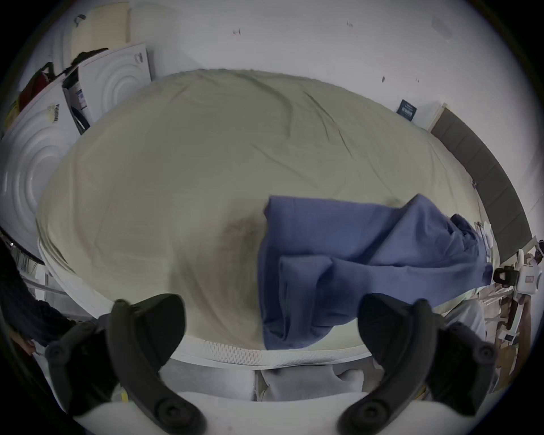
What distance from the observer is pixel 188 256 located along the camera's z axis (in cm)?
15.0

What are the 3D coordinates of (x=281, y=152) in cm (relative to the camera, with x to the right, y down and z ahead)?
(1.6, -10.6, 24.6)

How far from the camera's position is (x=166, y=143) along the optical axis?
0.237 metres

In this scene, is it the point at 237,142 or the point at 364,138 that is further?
the point at 364,138

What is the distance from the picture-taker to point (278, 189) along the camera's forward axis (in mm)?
206

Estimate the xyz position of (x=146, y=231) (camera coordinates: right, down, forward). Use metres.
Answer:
(-0.150, 0.016, 0.154)

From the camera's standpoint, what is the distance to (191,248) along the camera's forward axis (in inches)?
6.07

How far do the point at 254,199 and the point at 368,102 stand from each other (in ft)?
3.116

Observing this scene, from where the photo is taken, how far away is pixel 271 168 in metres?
0.225

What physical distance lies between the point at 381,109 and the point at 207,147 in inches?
37.80

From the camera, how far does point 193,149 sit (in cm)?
23.2

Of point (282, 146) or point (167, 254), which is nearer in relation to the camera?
point (167, 254)

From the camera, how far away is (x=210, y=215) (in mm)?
176

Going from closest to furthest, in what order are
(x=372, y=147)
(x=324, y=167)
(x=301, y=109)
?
(x=324, y=167)
(x=372, y=147)
(x=301, y=109)

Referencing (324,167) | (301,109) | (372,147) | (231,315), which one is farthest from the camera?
(301,109)

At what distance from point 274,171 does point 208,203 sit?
0.101 metres

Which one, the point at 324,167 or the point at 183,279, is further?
the point at 324,167

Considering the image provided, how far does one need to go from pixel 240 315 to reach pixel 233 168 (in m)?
0.184

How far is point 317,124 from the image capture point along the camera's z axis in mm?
317

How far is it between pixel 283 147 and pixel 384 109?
3.030ft

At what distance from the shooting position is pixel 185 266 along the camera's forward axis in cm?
14.4

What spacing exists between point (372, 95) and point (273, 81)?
2.611ft

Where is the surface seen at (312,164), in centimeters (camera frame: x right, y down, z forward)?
(6.4, -8.6, 24.1)
